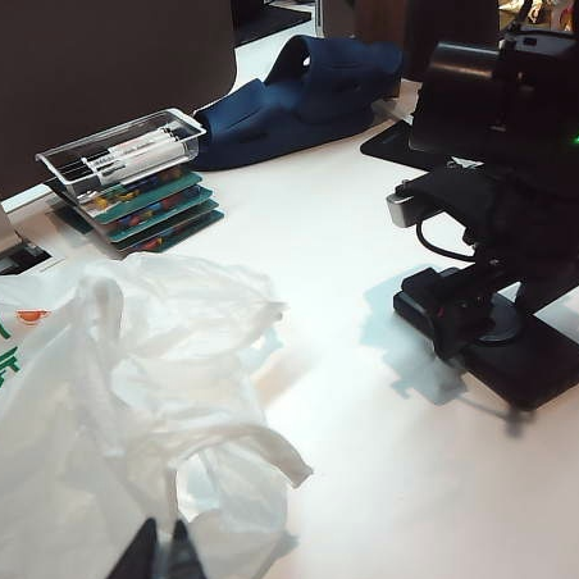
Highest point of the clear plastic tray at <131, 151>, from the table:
0.083m
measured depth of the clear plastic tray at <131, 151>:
0.658m
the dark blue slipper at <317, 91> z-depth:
0.719m
